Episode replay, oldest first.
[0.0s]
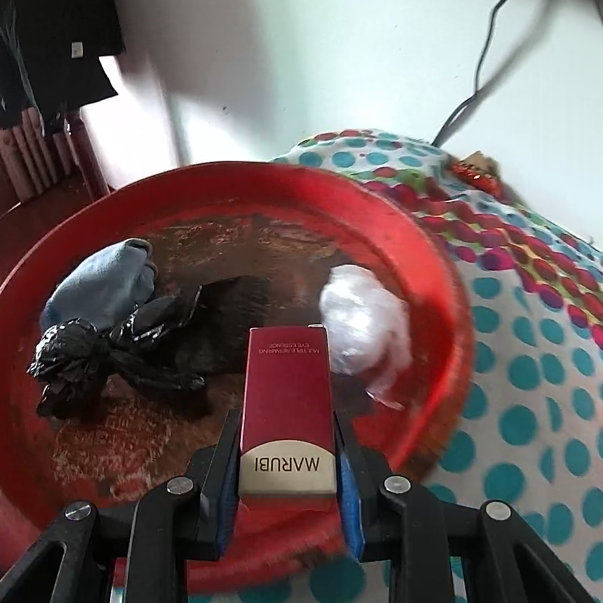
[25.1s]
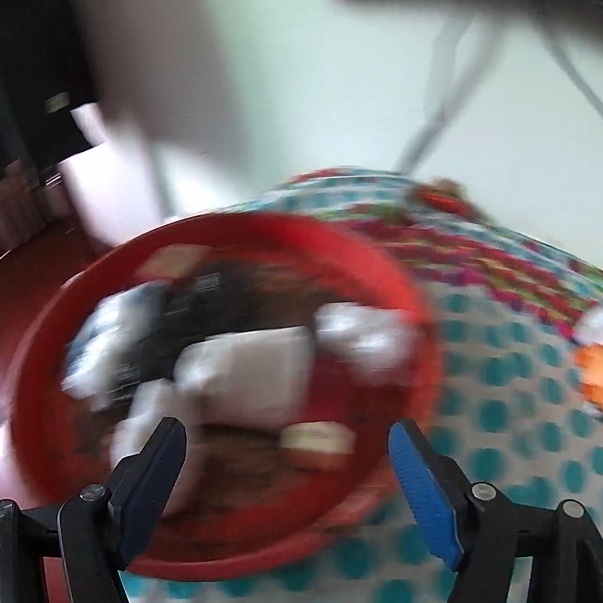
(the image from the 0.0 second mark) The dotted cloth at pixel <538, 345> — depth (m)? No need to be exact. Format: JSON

{"value_m": 0.19}

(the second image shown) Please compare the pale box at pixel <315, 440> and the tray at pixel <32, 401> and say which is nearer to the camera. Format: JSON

{"value": "pale box"}

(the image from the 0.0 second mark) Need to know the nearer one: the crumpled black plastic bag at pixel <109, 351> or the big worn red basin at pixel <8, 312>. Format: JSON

{"value": "crumpled black plastic bag"}

